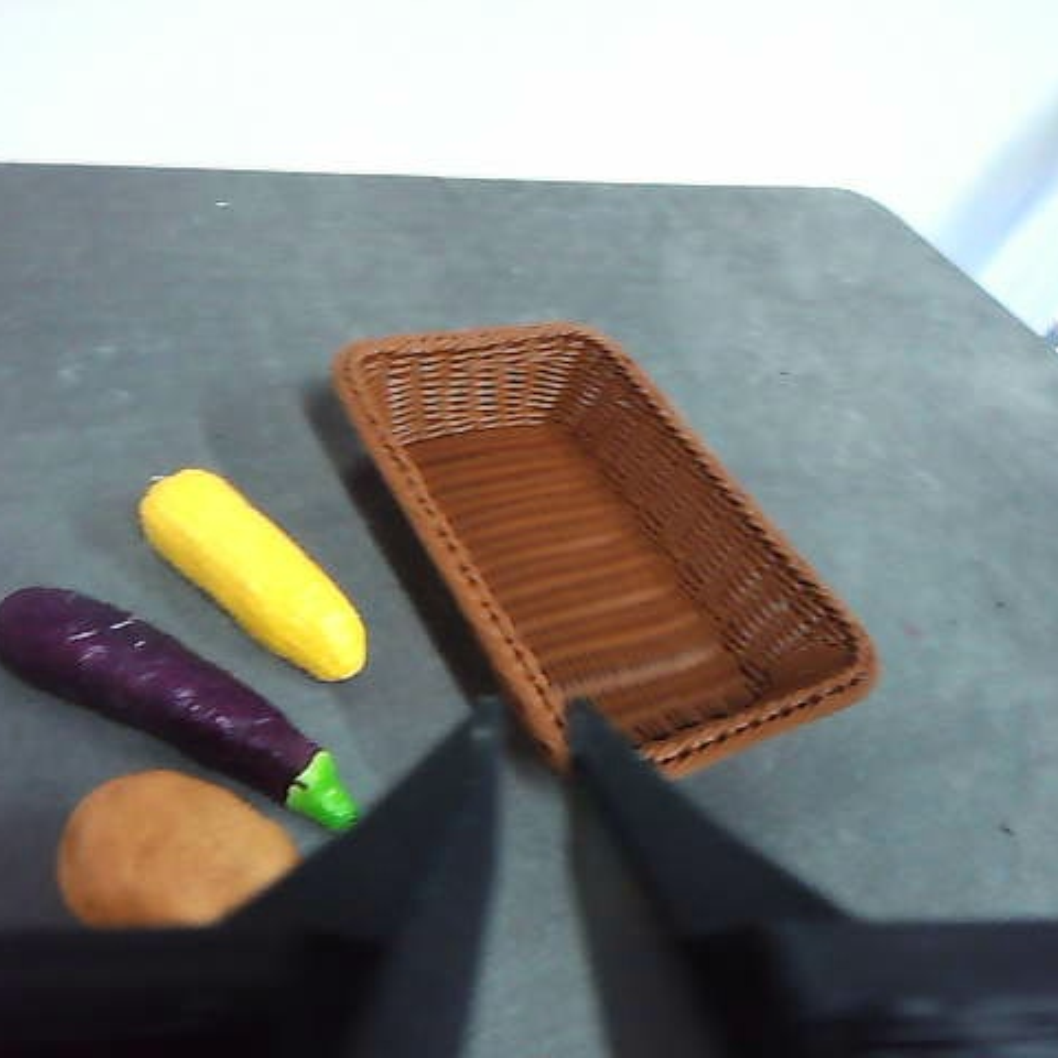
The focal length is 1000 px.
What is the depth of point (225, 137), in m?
0.744
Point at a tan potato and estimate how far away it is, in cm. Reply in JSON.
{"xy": [159, 847], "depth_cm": 33.3}
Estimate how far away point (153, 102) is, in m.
0.700
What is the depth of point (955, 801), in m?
0.531
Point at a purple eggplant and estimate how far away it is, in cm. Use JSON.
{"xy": [71, 644], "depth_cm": 39.8}
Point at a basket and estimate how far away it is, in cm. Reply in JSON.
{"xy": [616, 574], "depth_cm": 57.1}
